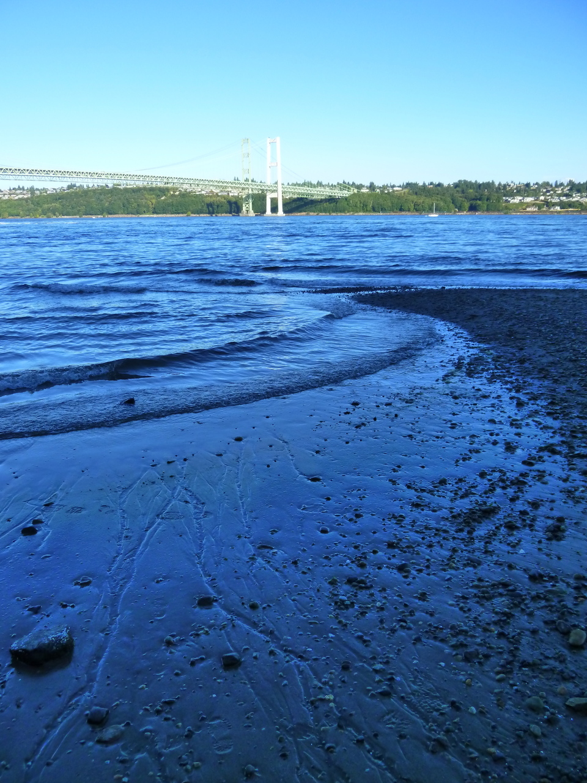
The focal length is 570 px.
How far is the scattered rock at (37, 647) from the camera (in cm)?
218.4
